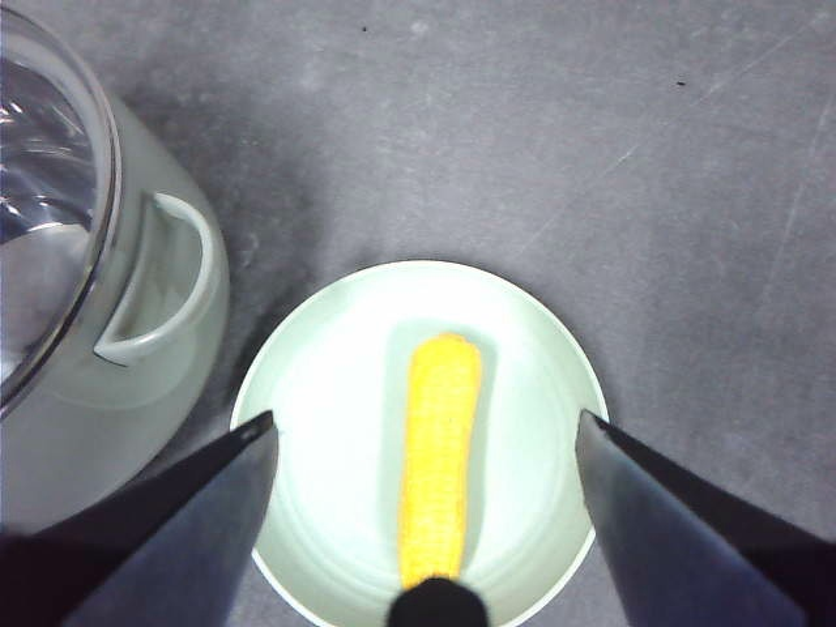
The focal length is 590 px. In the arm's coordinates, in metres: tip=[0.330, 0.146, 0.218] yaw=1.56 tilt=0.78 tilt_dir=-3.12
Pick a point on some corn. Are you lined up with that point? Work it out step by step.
Corn: at (439, 470)
Where the gripper would land if it went straight down: (434, 499)
Gap right in the image ~ 0.002 m
Gap up in the image ~ 0.012 m
Image right, in the arm's axes = (cos(yaw), sin(yaw)) = (cos(1.56), sin(1.56)) = (0.011, 1.000)
Image up, in the arm's axes = (-sin(yaw), cos(yaw)) = (-1.000, 0.011)
Move = gap right * image right + gap up * image up = 0.002 * (0.011, 1.000) + 0.012 * (-1.000, 0.011) = (-0.012, 0.002) m
Goal = tip + move = (0.330, 0.146) + (-0.012, 0.002) = (0.318, 0.148) m
Length of the move = sqrt((-0.012)**2 + 0.002**2) = 0.012 m
Lined up (within 0.02 m)? 0.012 < 0.02, so yes
